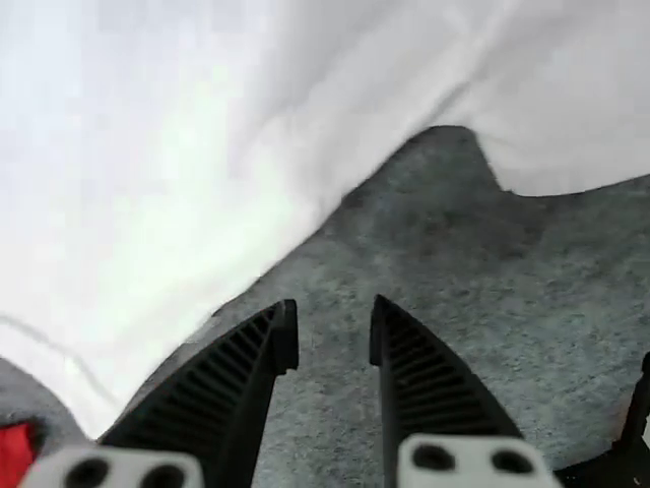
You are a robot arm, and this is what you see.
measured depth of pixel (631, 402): 9 in.
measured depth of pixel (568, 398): 8 in.
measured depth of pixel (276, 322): 5 in.
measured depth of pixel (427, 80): 6 in.
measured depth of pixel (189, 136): 6 in.
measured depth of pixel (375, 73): 6 in.
